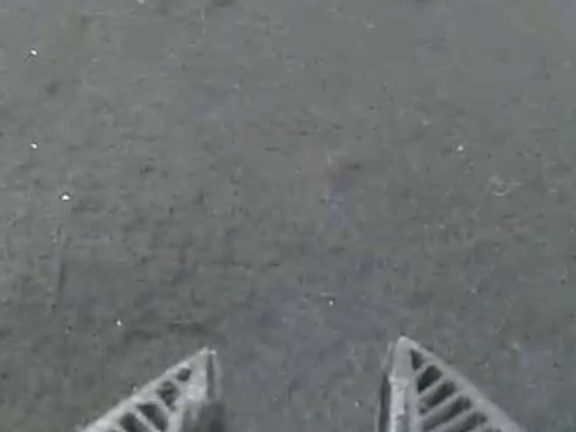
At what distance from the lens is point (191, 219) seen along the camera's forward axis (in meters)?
0.231

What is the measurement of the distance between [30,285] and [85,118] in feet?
0.202

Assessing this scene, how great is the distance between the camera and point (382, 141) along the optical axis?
0.251m

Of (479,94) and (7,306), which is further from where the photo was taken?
(479,94)

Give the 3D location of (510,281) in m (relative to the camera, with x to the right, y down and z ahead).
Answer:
(0.063, 0.019, 0.222)

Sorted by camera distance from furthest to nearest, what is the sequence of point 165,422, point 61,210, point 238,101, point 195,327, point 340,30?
point 340,30, point 238,101, point 61,210, point 195,327, point 165,422

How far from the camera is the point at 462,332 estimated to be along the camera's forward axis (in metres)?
0.212

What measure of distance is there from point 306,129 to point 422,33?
0.061 meters

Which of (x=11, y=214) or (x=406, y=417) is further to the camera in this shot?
(x=11, y=214)

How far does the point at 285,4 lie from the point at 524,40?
0.278ft

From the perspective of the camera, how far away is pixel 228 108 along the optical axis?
257mm

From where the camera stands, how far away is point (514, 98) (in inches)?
10.39

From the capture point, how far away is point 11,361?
8.00 inches

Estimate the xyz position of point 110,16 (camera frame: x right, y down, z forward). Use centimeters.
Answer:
(-6.2, -6.9, 28.0)

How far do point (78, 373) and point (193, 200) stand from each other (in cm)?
6.2

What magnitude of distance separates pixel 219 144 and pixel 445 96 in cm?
7.7

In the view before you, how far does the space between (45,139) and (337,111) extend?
92mm

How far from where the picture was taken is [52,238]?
0.226 m

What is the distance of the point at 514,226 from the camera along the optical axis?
0.766 ft

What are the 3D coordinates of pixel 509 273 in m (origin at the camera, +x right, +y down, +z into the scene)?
(0.063, 0.016, 0.224)

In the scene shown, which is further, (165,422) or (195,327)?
(195,327)

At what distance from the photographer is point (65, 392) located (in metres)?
0.198

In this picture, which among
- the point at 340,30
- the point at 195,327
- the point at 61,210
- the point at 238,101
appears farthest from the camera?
the point at 340,30
